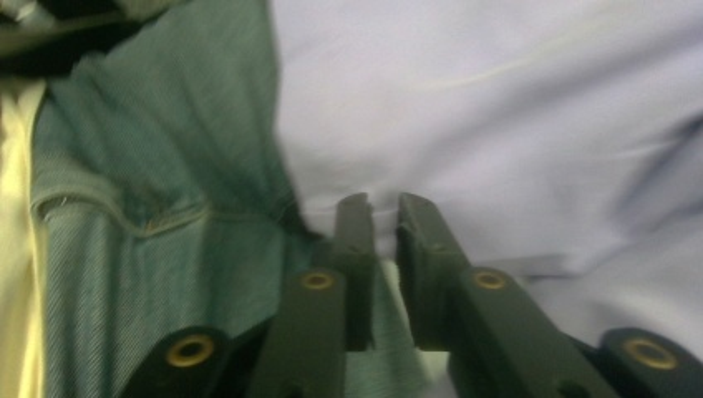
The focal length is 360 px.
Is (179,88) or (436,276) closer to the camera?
(436,276)

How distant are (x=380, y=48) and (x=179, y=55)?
16.5cm

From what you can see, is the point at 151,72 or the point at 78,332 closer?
the point at 78,332

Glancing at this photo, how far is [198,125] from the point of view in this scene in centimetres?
22.8

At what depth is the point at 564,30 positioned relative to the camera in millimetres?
101

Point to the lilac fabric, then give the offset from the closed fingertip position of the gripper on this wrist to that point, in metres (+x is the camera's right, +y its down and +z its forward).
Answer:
[514,108], offset (0.041, -0.034, -0.004)

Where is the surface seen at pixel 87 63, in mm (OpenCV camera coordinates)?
(-180, -92, 243)

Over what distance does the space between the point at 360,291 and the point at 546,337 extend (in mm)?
34

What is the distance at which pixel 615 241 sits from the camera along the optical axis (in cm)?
11.4

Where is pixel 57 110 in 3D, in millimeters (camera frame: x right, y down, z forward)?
(-178, -54, 216)

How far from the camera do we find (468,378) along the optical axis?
6.5cm

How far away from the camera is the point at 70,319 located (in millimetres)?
168

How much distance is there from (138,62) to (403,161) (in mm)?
210

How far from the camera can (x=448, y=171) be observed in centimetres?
11.7

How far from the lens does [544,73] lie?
0.339 ft

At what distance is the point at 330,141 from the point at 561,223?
8.2 cm

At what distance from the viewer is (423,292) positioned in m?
0.07

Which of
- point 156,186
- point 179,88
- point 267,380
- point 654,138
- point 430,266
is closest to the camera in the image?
point 267,380
